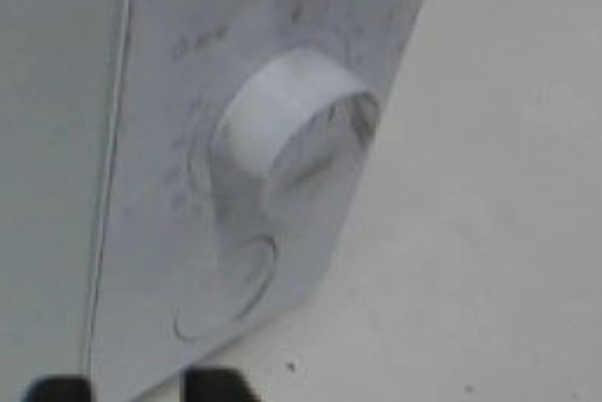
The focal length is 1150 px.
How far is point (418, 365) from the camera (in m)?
0.349
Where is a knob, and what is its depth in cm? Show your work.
Position in the image: (295, 132)
Endpoints: (214, 189), (362, 87)
Size in the image = √((362 − 214)² + (189 − 87)²) = 180 px
Physical size ≈ 4.2 cm
Depth = focal length × physical size ÷ size in the image = 1150 × 4.2 ÷ 180 = 26.8 cm
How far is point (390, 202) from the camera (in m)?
0.399
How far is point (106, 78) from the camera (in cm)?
22.3
